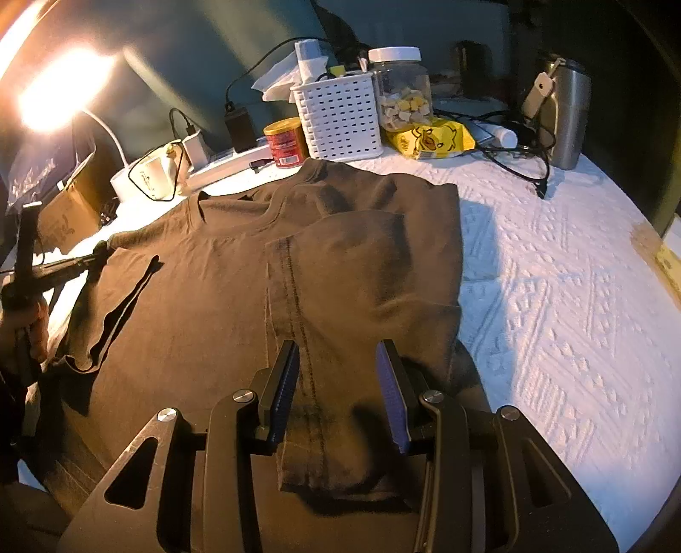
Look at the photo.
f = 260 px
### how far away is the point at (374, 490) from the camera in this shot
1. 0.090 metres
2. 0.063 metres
1

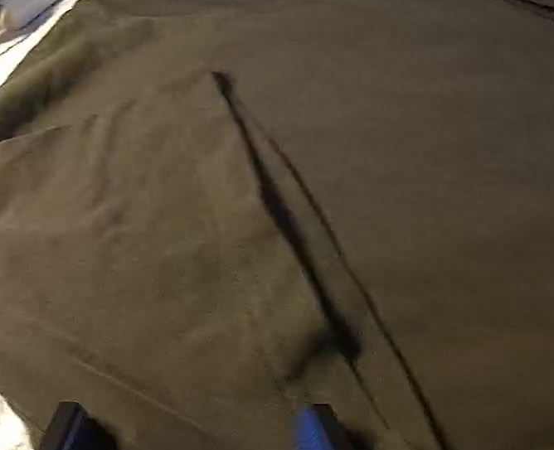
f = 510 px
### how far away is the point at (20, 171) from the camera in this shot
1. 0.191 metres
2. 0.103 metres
1

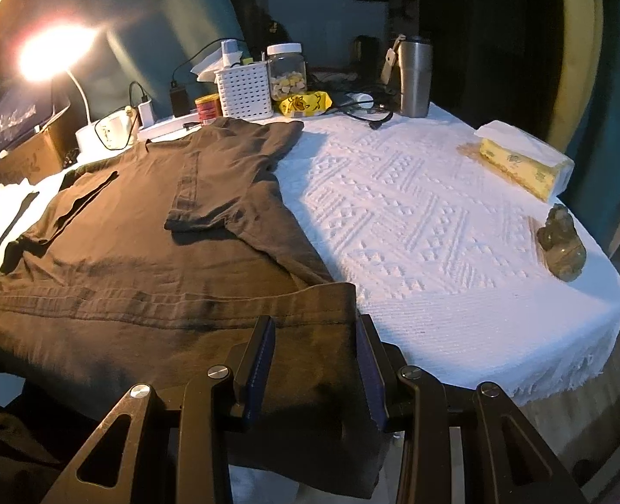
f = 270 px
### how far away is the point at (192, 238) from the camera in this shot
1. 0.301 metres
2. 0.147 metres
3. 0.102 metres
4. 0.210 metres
4

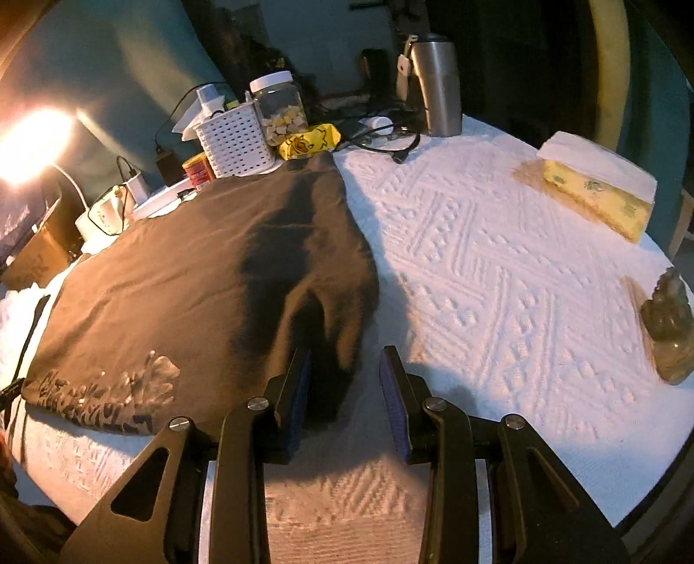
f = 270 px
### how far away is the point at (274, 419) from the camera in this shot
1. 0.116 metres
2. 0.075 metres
2

